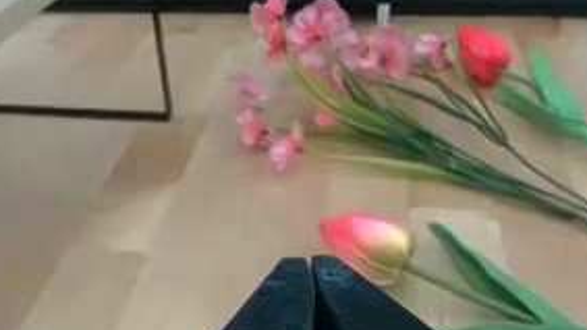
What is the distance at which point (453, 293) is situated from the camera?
33.7cm

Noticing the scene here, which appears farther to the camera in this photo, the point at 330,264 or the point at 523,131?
the point at 523,131

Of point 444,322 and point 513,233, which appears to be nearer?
point 444,322

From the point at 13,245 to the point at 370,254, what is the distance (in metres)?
0.199

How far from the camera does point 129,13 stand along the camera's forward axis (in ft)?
2.228

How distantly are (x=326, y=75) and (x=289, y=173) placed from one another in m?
0.075

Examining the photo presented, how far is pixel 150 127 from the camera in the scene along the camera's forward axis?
479 millimetres

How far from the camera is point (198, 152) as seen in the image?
17.71 inches

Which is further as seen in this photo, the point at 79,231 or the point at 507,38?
the point at 507,38

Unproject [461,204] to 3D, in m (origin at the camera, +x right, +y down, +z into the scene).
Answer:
(0.095, 0.023, 0.398)

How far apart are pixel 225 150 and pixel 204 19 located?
0.248m

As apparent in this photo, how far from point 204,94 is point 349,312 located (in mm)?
450

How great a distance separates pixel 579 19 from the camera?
62.8cm

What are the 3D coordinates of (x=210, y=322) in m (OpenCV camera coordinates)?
(-0.040, 0.076, 0.319)

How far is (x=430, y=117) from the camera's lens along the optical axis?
48.0 centimetres

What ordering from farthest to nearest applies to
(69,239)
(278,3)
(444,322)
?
(278,3) > (69,239) > (444,322)

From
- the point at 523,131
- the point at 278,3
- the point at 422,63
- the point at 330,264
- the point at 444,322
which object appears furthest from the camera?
the point at 422,63

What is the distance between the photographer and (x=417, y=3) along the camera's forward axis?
64.5cm

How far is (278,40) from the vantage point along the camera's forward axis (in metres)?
0.450

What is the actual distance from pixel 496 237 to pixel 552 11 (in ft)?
1.120

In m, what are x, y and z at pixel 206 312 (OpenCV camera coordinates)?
(-0.043, 0.072, 0.325)

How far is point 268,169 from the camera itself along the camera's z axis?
43.2 centimetres

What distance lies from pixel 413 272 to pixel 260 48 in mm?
306
